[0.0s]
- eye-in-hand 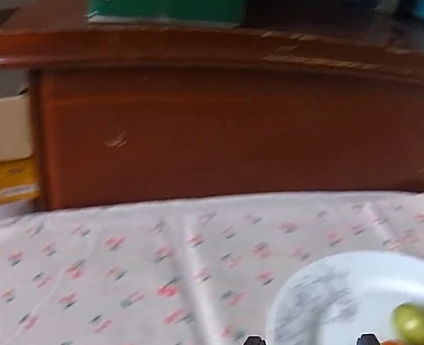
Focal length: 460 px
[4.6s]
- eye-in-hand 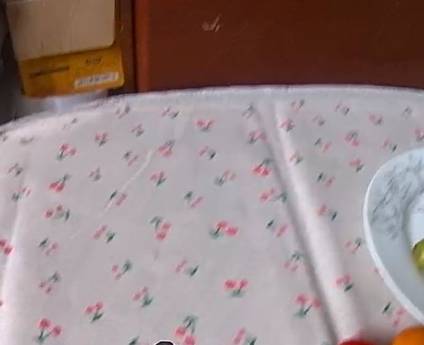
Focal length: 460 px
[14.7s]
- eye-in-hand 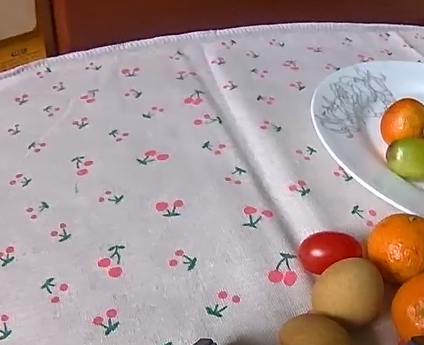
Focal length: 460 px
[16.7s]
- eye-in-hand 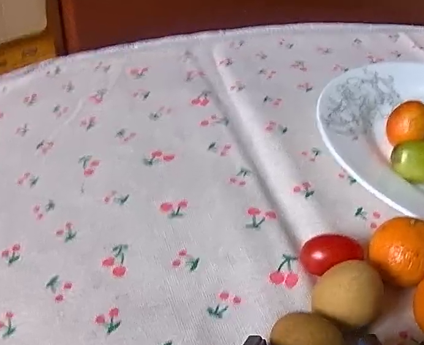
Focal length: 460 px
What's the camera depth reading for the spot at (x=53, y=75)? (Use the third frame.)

Somewhere near 34.7 cm.

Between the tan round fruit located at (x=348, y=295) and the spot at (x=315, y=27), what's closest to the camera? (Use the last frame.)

The tan round fruit located at (x=348, y=295) is nearer the lens.

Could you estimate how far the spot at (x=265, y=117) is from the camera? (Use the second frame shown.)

The camera is 39.4 cm from the spot at (x=265, y=117).

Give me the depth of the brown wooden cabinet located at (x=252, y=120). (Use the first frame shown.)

I'd estimate 39.5 cm.

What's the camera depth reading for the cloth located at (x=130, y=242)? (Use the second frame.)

The depth is 29.6 cm.

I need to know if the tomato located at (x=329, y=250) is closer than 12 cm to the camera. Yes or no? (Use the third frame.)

No.

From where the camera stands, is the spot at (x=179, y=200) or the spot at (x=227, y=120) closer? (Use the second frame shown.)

Going with the spot at (x=179, y=200).

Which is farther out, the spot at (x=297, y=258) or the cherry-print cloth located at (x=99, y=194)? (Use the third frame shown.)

The cherry-print cloth located at (x=99, y=194) is the farther one.

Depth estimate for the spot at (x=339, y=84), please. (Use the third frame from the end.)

42.5 cm, roughly.

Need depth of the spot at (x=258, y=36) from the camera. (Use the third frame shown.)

The spot at (x=258, y=36) sits about 39.3 cm away.

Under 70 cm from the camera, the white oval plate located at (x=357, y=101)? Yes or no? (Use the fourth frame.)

Yes.

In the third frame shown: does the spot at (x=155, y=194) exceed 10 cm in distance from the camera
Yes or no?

Yes.

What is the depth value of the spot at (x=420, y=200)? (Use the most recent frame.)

Somewhere near 21.3 cm.

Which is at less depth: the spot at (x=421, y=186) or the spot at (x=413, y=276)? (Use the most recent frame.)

The spot at (x=413, y=276) is nearer the lens.

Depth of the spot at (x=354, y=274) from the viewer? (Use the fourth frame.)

Depth: 16.5 cm.

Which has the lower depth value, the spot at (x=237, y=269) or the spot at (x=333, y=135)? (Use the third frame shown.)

The closer one is the spot at (x=237, y=269).

